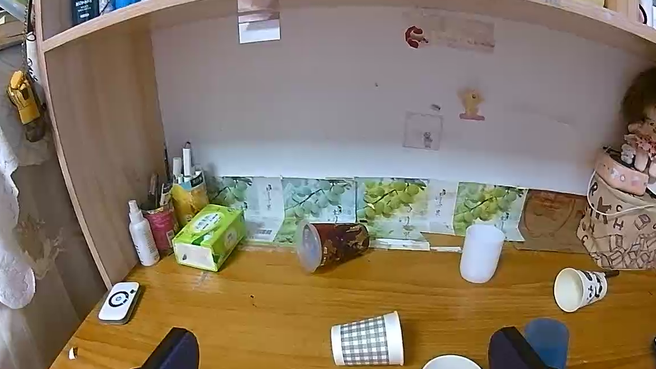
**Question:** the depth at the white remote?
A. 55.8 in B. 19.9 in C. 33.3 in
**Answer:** B

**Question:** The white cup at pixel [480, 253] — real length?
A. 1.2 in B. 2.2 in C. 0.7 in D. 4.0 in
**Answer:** D

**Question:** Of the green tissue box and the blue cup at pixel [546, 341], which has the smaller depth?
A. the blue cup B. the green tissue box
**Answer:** A

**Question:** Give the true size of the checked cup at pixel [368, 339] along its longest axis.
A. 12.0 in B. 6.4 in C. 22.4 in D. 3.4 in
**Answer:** D

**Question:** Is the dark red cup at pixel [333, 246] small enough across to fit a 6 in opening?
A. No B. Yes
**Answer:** B

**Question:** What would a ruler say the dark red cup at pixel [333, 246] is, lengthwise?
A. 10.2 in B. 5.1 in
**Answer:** B

